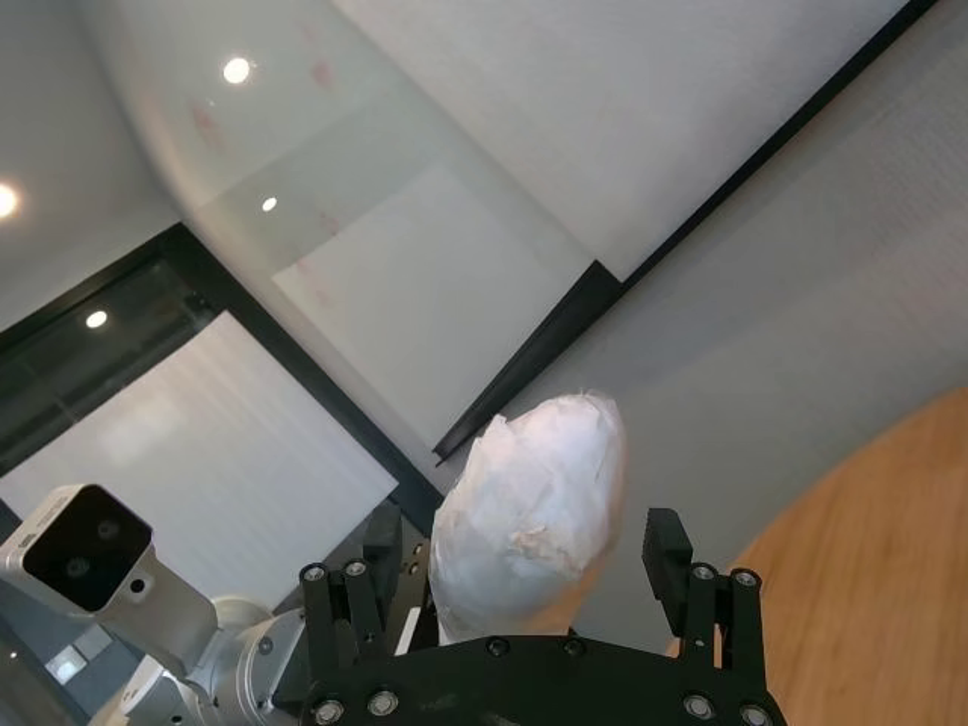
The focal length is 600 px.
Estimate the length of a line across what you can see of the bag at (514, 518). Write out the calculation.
True span: about 4.5 cm
Opposite edges: (434, 525), (621, 509)
Apparent span = sqrt((621 - 434)^2 + (525 - 509)^2) = 188 px
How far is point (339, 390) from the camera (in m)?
2.316
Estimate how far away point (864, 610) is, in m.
0.373
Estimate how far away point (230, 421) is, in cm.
224.7
